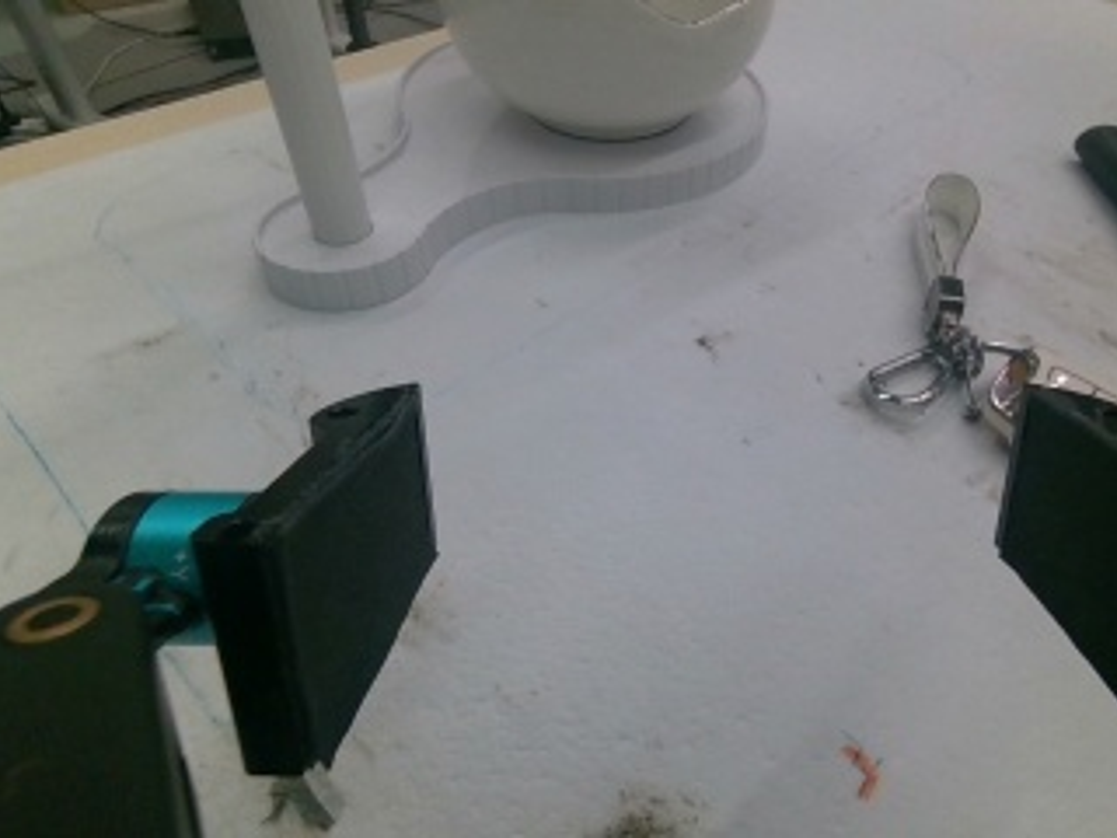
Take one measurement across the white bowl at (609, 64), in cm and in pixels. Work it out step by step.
True size ≈ 10.2 cm
Edges: (476, 69), (741, 69)
Size in pixels = 741 - 476 = 265 px
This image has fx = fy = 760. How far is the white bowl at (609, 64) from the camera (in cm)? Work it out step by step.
Distance from the camera = focal length * true size / size in pixels = 760 * 10.2 / 265 = 29.3 cm
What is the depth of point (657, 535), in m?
0.198
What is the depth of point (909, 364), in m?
0.248
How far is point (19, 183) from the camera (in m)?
0.294
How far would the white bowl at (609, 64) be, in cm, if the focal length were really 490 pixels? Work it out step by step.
Distance from the camera = focal length * true size / size in pixels = 490 * 10.2 / 265 = 18.9 cm
